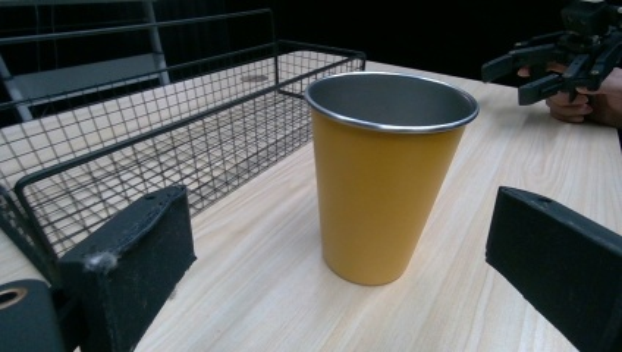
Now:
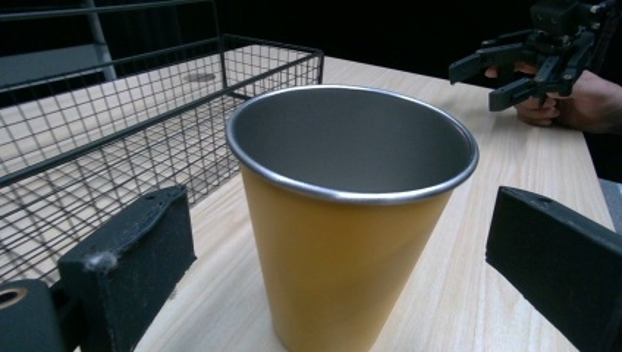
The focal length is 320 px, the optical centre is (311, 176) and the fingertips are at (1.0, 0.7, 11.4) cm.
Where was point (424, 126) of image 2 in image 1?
[444, 100]
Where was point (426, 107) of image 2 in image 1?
[445, 86]
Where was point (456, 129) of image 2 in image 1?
[465, 98]
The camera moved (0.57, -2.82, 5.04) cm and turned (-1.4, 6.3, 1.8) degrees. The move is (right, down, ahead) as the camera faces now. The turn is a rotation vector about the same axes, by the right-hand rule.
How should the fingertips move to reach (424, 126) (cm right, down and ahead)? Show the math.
In image 1: (444, 100)
Lens distortion: small
With the camera's turn undone = (444, 100) rotated by (1.4, -6.3, -1.8) degrees = (403, 91)
Shift in y = 91 - 126 = -35 px
Pixels from centre = 91 - 176 = -85 px
Depth = (focal length * move down - pixels from centre * move ahead) / shift = (320 * (-2.82) - (-85) * 5.04) / (-35) = (-902.4 - (-428.4)) / (-35) = -474 / (-35) = 13.5 cm
Right of the camera = (x - centre x) * depth / focal length = (424 - 311) * 13.5 / 320 = 4.8 cm
Down from the camera = (y - centre y) * depth / focal length = (126 - 176) * 13.5 / 320 = -2.1 cm
Offset = (right, down, depth) - fingertips = (4.8, -2.1, 13.5) - (1.0, 0.7, 11.4) = (3.8, -2.8, 2.1) cm
If I closed now, would that point be between the fingertips? no
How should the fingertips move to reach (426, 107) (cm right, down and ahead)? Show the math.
In image 1: (445, 86)
Lens distortion: small
With the camera's turn undone = (445, 86) rotated by (1.4, -6.3, -1.8) degrees = (403, 78)
Shift in y = 78 - 107 = -29 px
Pixels from centre = 78 - 176 = -98 px
Depth = (focal length * move down - pixels from centre * move ahead) / shift = (320 * (-2.82) - (-98) * 5.04) / (-29) = (-902.4 - (-493.92)) / (-29) = -408.48 / (-29) = 14.1 cm
Right of the camera = (x - centre x) * depth / focal length = (426 - 311) * 14.1 / 320 = 5.1 cm
Down from the camera = (y - centre y) * depth / focal length = (107 - 176) * 14.1 / 320 = -3.0 cm
Offset = (right, down, depth) - fingertips = (5.1, -3.0, 14.1) - (1.0, 0.7, 11.4) = (4.1, -3.7, 2.7) cm
If I closed now, would that point be between the fingertips? no
